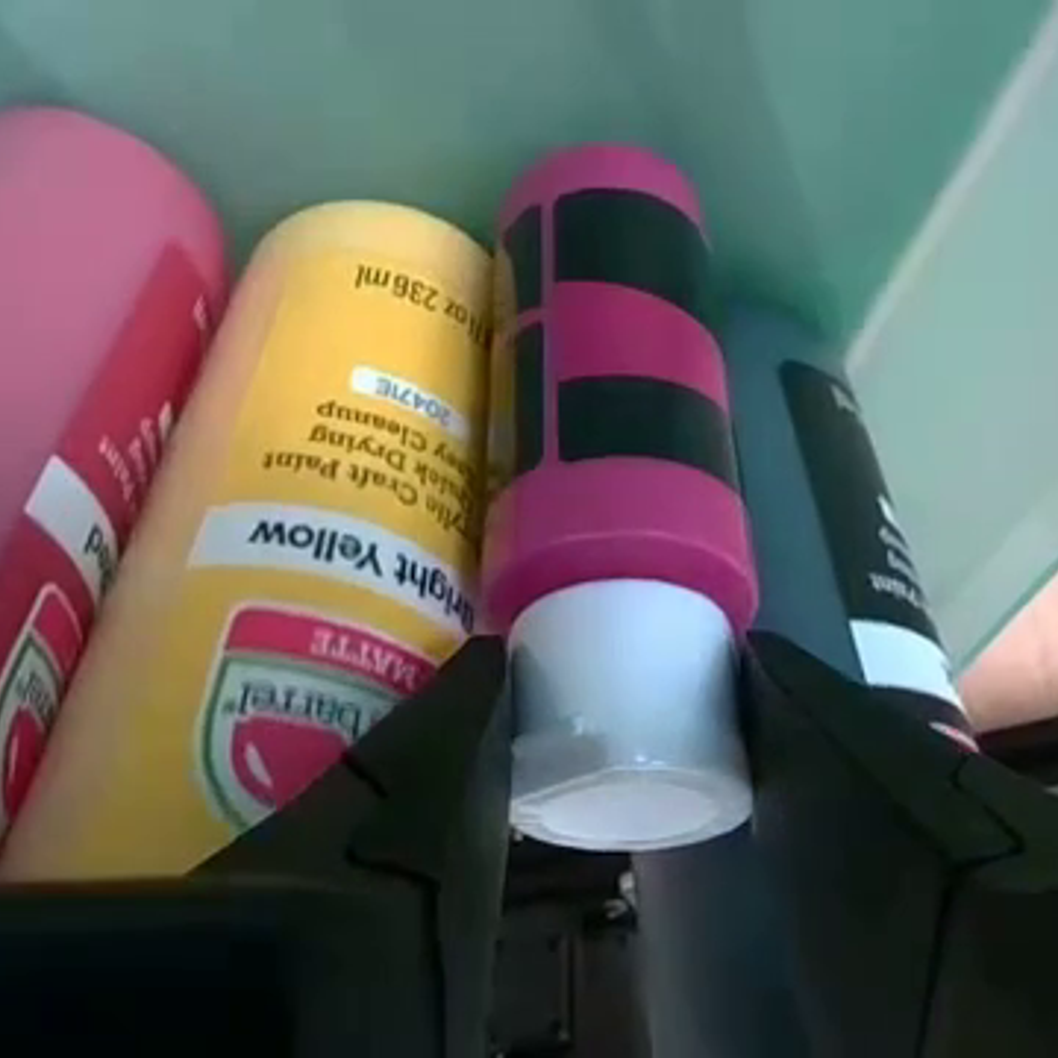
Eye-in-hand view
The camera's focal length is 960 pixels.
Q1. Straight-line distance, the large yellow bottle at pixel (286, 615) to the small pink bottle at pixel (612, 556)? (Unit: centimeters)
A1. Around 3.6 centimeters

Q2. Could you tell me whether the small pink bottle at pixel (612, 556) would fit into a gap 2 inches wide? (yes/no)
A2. Yes

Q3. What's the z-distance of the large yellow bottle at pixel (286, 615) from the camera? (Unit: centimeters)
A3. Around 10.3 centimeters

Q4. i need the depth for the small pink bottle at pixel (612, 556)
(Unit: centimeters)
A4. Around 10.2 centimeters

